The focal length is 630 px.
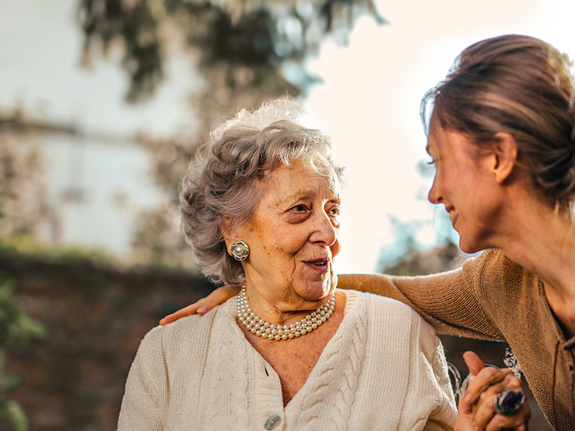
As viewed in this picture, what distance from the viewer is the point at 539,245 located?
1671mm

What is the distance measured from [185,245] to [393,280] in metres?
4.44

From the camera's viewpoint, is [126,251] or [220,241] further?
[126,251]

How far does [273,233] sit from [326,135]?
0.44 m

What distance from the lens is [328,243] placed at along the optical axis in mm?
2155

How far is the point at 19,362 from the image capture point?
5.95 meters

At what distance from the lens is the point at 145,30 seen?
5019mm

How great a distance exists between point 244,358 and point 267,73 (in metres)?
3.67

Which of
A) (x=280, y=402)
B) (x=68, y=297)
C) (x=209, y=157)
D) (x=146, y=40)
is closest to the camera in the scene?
(x=280, y=402)

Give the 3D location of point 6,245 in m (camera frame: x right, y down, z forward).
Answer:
(-2.01, 0.22, 4.56)

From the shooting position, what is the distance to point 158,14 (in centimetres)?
506

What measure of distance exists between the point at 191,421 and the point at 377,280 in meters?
0.87

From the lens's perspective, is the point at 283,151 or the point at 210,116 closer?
the point at 283,151

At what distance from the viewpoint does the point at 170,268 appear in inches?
258

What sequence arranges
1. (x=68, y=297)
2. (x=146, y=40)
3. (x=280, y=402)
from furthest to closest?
(x=68, y=297)
(x=146, y=40)
(x=280, y=402)

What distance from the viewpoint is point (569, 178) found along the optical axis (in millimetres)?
1568

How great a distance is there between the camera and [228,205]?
2.23m

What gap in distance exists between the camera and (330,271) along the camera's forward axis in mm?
2197

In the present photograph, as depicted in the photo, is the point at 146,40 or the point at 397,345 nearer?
the point at 397,345

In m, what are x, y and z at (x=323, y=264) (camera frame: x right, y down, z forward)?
(0.13, 0.17, 2.17)

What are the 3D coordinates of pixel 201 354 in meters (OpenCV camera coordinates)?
(-0.30, 0.48, 2.20)

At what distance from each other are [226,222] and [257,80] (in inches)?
134

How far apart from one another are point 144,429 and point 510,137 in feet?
4.97
